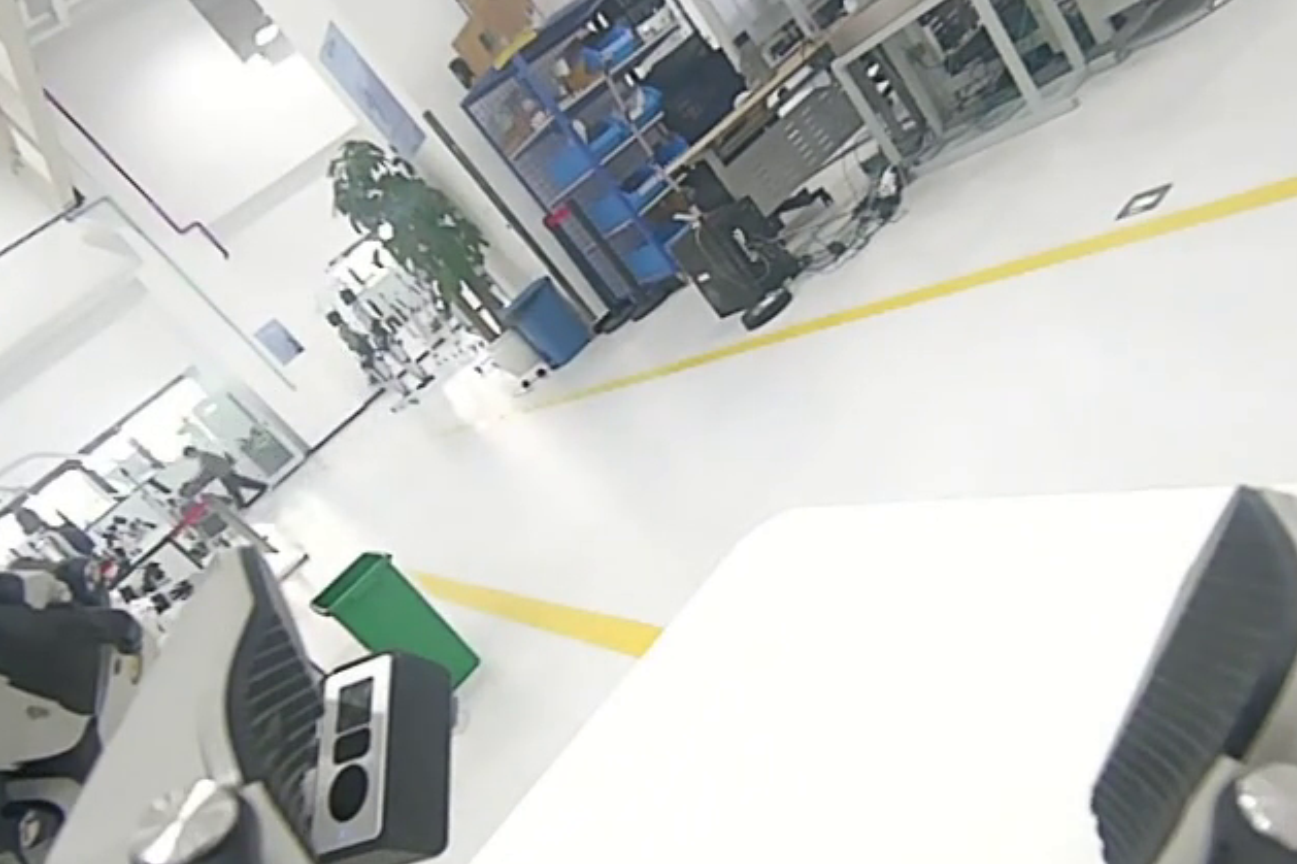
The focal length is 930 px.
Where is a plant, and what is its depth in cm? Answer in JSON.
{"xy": [384, 196], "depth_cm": 583.2}
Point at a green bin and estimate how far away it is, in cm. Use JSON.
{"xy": [376, 605], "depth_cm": 276.7}
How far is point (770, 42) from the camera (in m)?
4.325
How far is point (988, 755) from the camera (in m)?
0.410
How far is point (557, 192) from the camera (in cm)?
528.8
